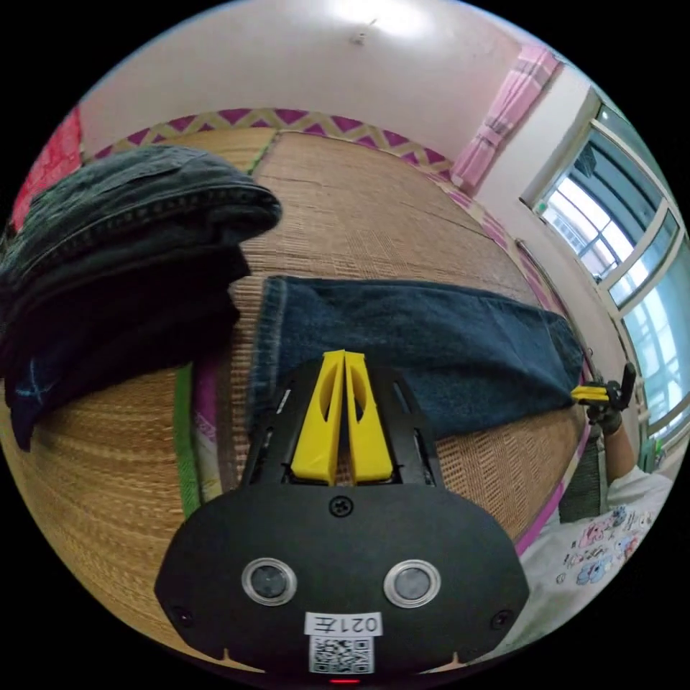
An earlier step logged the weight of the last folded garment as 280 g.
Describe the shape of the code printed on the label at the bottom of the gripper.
The code is square.
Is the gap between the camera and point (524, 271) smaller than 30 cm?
no
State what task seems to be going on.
Someone seems to be folding trousers and stacking them using hand-held grippers.
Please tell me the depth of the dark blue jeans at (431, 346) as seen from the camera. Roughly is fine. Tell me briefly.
The camera sees the dark blue jeans at (431, 346) at a depth of 26 cm.
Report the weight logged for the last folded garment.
280 g
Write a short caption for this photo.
A yellow-tipped gripper hovers by a pair of jeans on a woven mat, beside a stack of dark clothes.
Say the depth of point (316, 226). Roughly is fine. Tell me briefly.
From where the picture was taken, point (316, 226) is about 33 cm away.
